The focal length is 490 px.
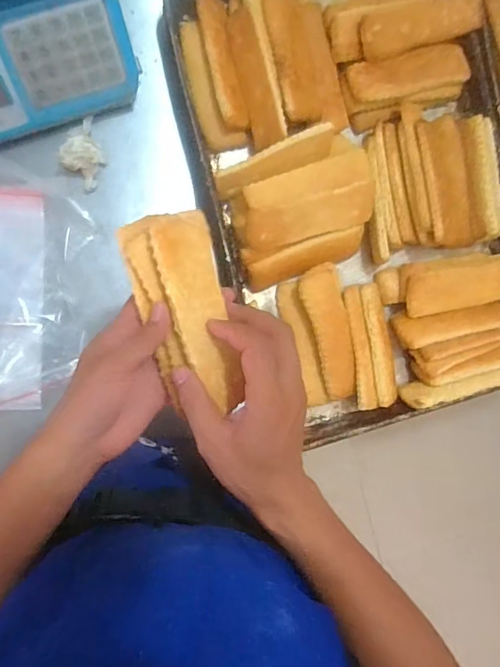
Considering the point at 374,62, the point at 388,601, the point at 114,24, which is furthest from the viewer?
the point at 374,62

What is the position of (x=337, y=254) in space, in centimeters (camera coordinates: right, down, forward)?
(11.4, -10.4, 65.2)

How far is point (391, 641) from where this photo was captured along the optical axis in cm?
39.4

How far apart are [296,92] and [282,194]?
0.126 meters

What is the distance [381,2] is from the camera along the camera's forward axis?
25.16 inches

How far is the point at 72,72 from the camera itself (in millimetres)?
557

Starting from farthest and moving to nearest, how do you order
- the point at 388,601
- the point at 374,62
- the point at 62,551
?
1. the point at 374,62
2. the point at 388,601
3. the point at 62,551

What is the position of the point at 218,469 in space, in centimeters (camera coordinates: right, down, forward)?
(-2.5, 10.3, 36.8)

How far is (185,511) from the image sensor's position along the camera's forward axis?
0.413 metres

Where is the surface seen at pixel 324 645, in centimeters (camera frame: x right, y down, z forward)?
(4.7, 20.0, 31.5)

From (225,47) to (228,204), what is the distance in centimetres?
18.8

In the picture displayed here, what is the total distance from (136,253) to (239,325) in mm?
97

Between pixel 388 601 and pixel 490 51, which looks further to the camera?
pixel 490 51

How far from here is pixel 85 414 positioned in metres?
0.360

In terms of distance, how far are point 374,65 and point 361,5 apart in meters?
0.076

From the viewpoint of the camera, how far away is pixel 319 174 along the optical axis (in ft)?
2.013

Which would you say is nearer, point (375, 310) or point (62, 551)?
point (62, 551)

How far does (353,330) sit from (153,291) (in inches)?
13.33

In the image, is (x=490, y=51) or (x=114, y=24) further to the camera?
(x=490, y=51)

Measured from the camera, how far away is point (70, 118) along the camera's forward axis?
1.899ft

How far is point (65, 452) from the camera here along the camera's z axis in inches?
14.63

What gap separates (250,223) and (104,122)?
231 mm

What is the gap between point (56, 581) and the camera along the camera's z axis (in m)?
0.328
